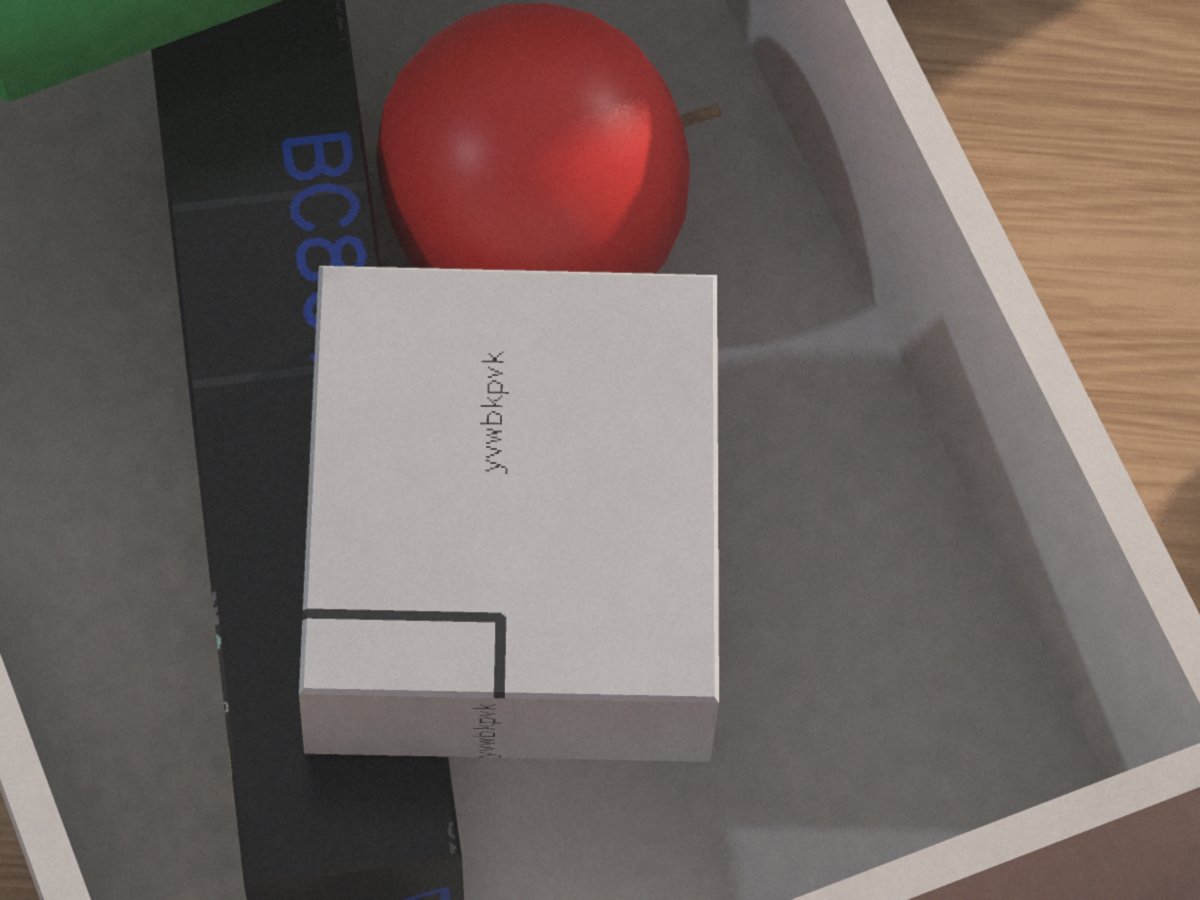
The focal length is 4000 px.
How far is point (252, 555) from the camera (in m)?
0.719
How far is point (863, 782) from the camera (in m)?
0.748
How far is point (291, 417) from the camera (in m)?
0.731
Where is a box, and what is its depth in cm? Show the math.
Location: (512, 516)
Endpoints: (507, 757), (518, 271)
Size in the image = √((518 - 507)² + (757 - 271)²) = 486 px
Real size ≈ 8.7 cm
Depth = focal length × real size / size in the image = 4000 × 8.7 / 486 = 71.6 cm
